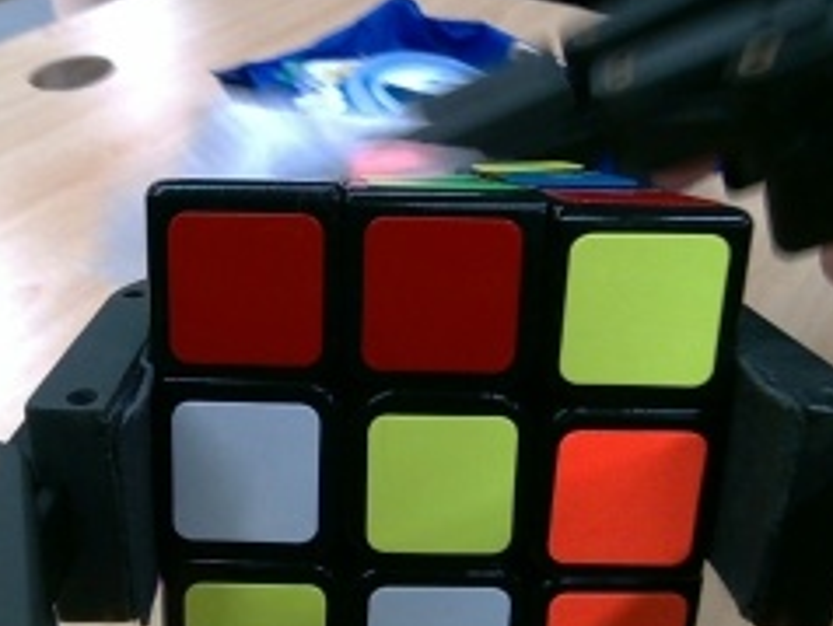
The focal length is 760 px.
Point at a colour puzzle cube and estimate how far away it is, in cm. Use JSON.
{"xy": [442, 340], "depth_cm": 7.6}
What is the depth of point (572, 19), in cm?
46.6
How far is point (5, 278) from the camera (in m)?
0.297
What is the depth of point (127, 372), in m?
0.079
